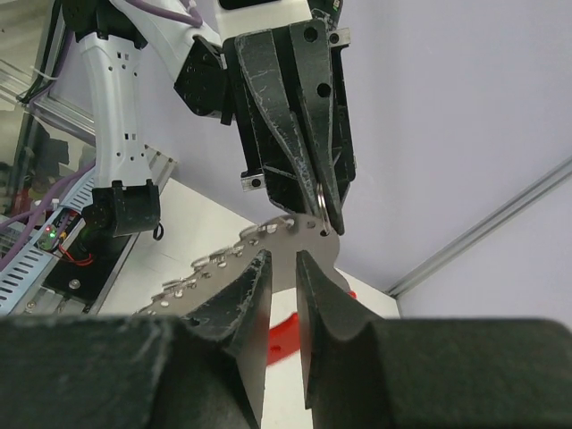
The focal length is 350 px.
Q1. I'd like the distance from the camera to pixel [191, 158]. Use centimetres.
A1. Roughly 79.9cm

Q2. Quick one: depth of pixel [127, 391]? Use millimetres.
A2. Roughly 30mm

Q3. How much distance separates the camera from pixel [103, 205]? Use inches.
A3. Roughly 17.9in

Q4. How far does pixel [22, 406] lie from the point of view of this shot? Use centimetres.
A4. Roughly 2.9cm

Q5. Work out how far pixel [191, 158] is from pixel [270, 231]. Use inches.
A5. Roughly 27.2in

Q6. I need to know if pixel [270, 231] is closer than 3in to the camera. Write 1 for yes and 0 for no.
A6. 0

